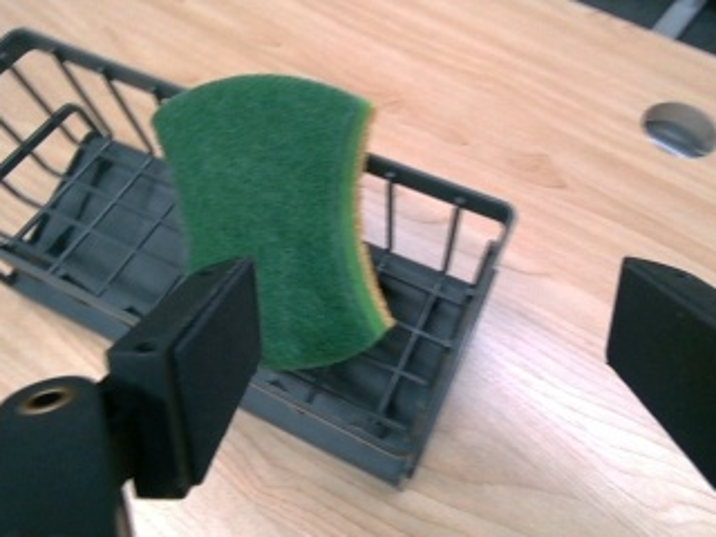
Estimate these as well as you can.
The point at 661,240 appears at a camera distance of 26.8 cm.
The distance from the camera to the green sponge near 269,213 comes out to 16.6 cm.
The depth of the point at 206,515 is 22.0 cm.
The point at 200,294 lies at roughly 8.3 cm from the camera.
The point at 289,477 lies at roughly 22.4 cm from the camera.
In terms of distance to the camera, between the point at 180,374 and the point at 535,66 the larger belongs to the point at 535,66.
